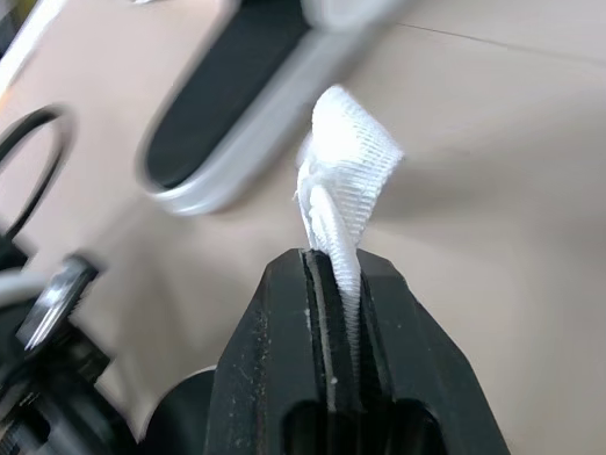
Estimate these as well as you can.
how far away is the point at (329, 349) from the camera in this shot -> about 6.3 centimetres
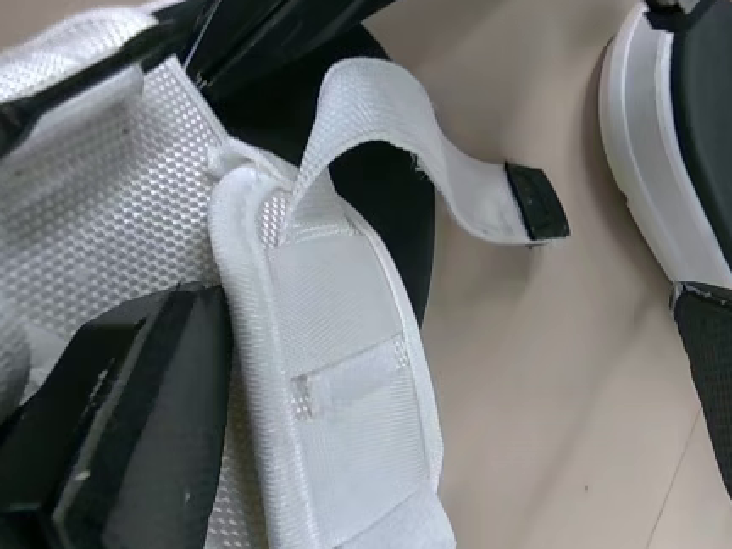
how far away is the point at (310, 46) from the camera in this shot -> about 11.2 centimetres
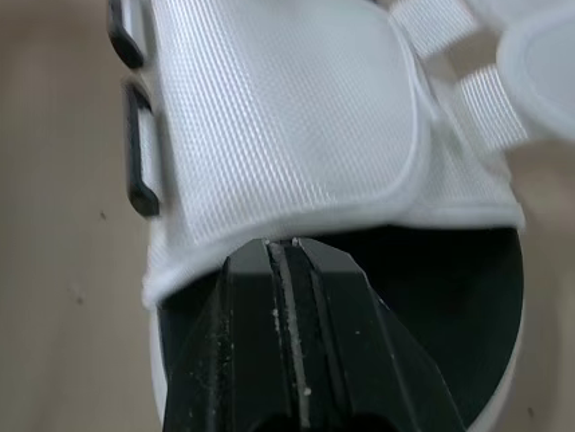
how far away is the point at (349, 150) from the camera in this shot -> about 11.8 centimetres
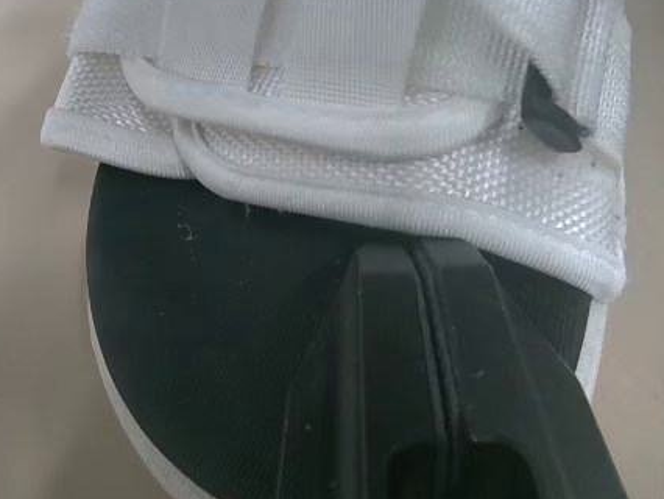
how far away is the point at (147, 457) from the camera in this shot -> about 10.2 centimetres
